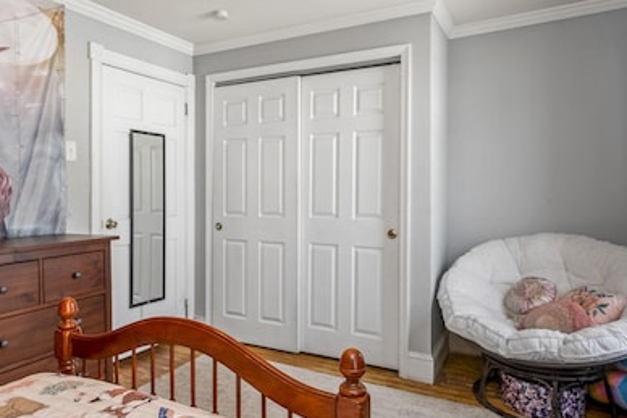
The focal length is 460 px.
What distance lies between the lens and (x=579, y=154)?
3329mm

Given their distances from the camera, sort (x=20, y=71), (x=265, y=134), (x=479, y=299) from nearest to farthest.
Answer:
(x=20, y=71), (x=479, y=299), (x=265, y=134)

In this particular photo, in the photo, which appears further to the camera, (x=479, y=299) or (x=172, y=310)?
(x=172, y=310)

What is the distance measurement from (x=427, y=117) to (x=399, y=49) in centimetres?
49

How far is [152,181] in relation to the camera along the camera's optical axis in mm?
3384

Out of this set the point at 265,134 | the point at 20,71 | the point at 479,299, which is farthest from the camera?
the point at 265,134

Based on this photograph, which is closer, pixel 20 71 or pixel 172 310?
pixel 20 71

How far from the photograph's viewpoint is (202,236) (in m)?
3.83

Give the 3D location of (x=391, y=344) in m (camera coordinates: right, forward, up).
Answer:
(0.52, 3.26, -0.93)

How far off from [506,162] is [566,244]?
70 centimetres

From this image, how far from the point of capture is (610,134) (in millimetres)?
3250

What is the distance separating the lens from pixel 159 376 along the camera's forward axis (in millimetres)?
2956

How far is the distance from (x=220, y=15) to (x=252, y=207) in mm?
1439

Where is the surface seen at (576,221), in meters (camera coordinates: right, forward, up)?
(1.77, 3.35, -0.08)

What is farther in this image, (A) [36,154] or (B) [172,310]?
(B) [172,310]

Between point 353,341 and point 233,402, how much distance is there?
1.05 m

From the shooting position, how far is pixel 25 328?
1.99 m

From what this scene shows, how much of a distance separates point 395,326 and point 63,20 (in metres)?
2.93

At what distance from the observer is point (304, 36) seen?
134 inches

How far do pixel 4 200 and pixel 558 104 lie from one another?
3.59 m

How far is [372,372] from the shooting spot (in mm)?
3248

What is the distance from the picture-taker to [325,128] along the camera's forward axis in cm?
341

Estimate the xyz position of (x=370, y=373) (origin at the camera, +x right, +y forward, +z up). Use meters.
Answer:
(0.37, 3.21, -1.12)
